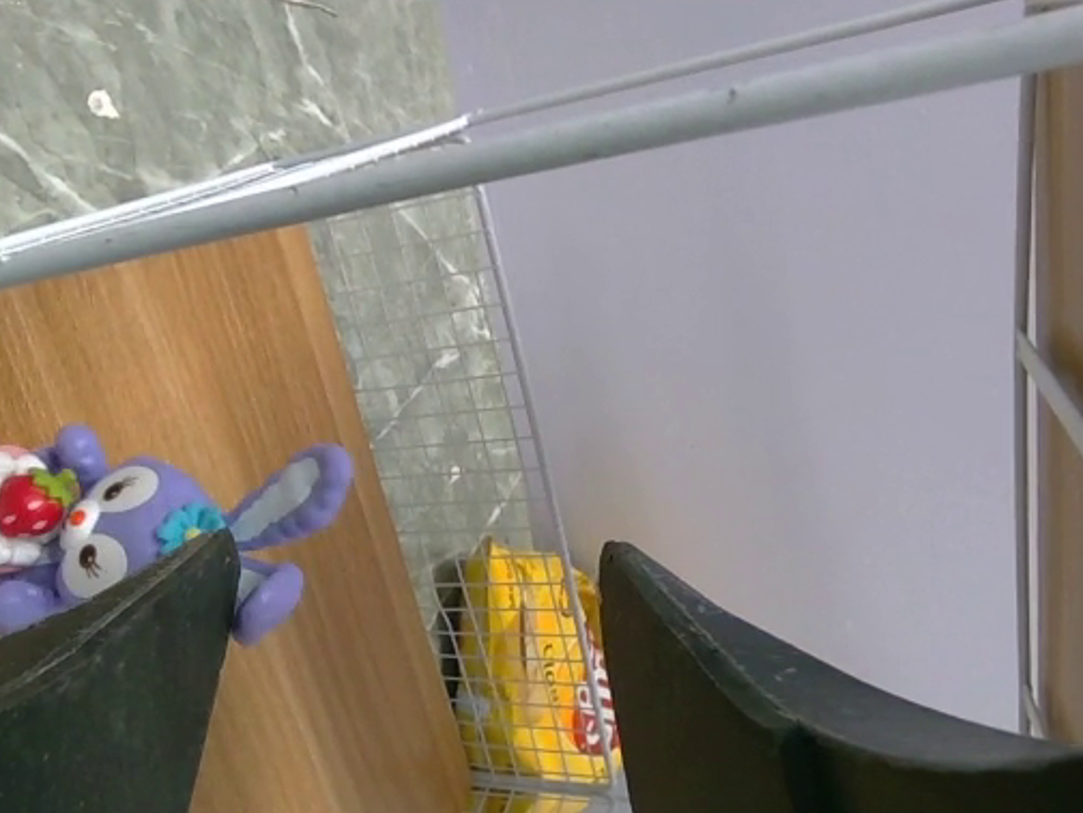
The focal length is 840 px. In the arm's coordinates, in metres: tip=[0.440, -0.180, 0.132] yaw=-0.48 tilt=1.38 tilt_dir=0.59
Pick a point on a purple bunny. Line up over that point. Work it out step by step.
Purple bunny: at (84, 538)
Where the gripper would land: (4, 559)
Gap right in the picture ≈ -0.015 m (as if seen from straight overhead; perspective puts the point's pixel right of the landing spot)
Gap up in the picture ≈ 0.003 m
Picture right, in the arm's axes = (cos(yaw), sin(yaw)) = (cos(-0.48), sin(-0.48)) = (0.887, -0.462)
Picture up, in the arm's axes = (-sin(yaw), cos(yaw)) = (0.462, 0.887)
Move = gap right * picture right + gap up * picture up = -0.015 * (0.887, -0.462) + 0.003 * (0.462, 0.887) = (-0.012, 0.010) m
Goal = tip + move = (0.440, -0.180) + (-0.012, 0.010) = (0.428, -0.170) m
Length of the move = sqrt((-0.012)^2 + 0.010^2) = 0.016 m
Lined up to begin with (within 0.02 m)? 0.016 < 0.02, so yes
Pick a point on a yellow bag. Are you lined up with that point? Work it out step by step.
Yellow bag: at (546, 665)
Where the gripper would land: (4, 559)
Gap right in the picture ≈ 0.302 m
Gap up in the picture ≈ -0.042 m
Picture right, in the arm's axes = (cos(yaw), sin(yaw)) = (cos(-0.48), sin(-0.48)) = (0.887, -0.462)
Picture up, in the arm's axes = (-sin(yaw), cos(yaw)) = (0.462, 0.887)
Move = gap right * picture right + gap up * picture up = 0.302 * (0.887, -0.462) + (-0.042) * (0.462, 0.887) = (0.248, -0.177) m
Goal = tip + move = (0.440, -0.180) + (0.248, -0.177) = (0.688, -0.357) m
Length of the move = sqrt(0.248^2 + (-0.177)^2) = 0.305 m
Lined up (within 0.02 m)? 0.305 >= 0.02, so no
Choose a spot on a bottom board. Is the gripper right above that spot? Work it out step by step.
Bottom board: at (299, 646)
Where the gripper would land: (4, 559)
Gap right in the picture ≈ 0.117 m
Gap up in the picture ≈ -0.025 m
Picture right, in the arm's axes = (cos(yaw), sin(yaw)) = (cos(-0.48), sin(-0.48)) = (0.887, -0.462)
Picture up, in the arm's axes = (-sin(yaw), cos(yaw)) = (0.462, 0.887)
Move = gap right * picture right + gap up * picture up = 0.117 * (0.887, -0.462) + (-0.025) * (0.462, 0.887) = (0.092, -0.076) m
Goal = tip + move = (0.440, -0.180) + (0.092, -0.076) = (0.532, -0.256) m
Length of the move = sqrt(0.092^2 + (-0.076)^2) = 0.119 m
Lined up (within 0.02 m)? 0.119 >= 0.02, so no
